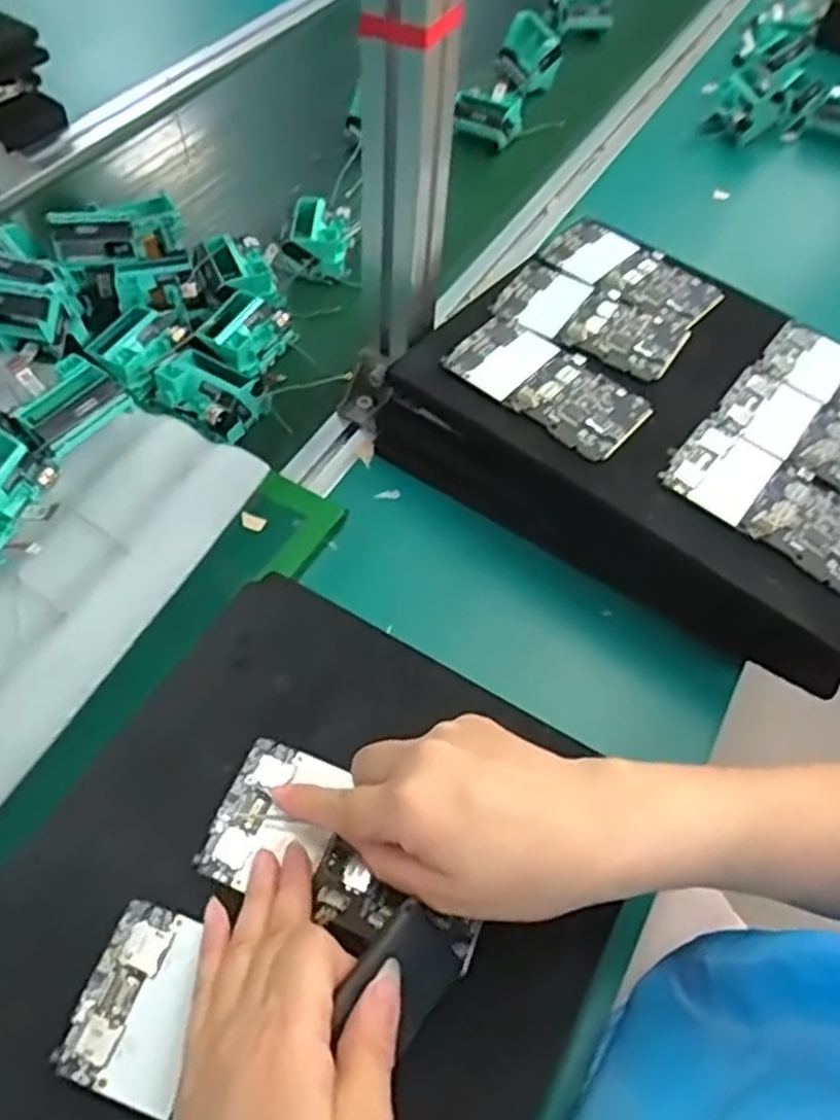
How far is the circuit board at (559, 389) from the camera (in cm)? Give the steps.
Edge pixels: (471, 334), (631, 436)
Physical size ≈ 12.9 cm
Size in pixels = sqrt((631 - 471)^2 + (436 - 334)^2) = 190 px
Focal length ≈ 780 px
Distance from the camera = focal length * physical size / size in pixels = 780 * 12.9 / 190 = 53.0 cm
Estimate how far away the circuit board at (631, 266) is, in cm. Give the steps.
Edge pixels: (556, 236), (710, 311)
Physical size ≈ 13.3 cm
Size in pixels = sqrt((710 - 556)^2 + (311 - 236)^2) = 171 px
Distance from the camera = focal length * physical size / size in pixels = 780 * 13.3 / 171 = 60.7 cm
